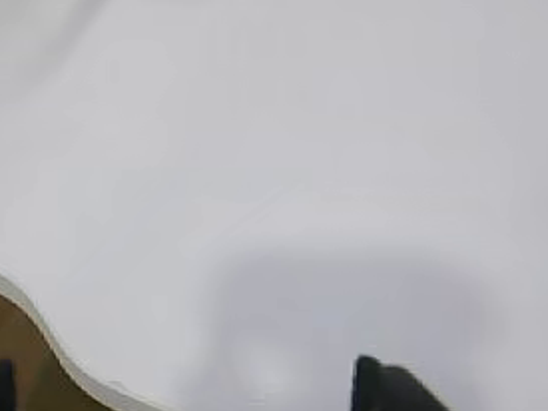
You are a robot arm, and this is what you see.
What is the depth value of point (66, 22)? Report lengths in cm. 44.2 centimeters.
What is the depth value of point (293, 70)? Report lengths in cm. 43.9 centimeters.
What is the depth value of point (511, 36)? Report lengths in cm. 46.6 centimeters.
What is the depth value of point (537, 330)? Report lengths in cm. 37.3 centimeters.
What is the depth value of point (20, 140)? Report lengths in cm. 40.0 centimeters.
What is the depth value of point (96, 242)? Report lengths in cm. 37.5 centimeters.
Please tell me the depth of point (238, 176) as seen from the camera. Report lengths in cm. Depth: 40.1 centimeters.
Give an estimate of the distance between point (96, 242) and point (511, 36). Report lengths in cm. My estimate is 22.0 centimeters.
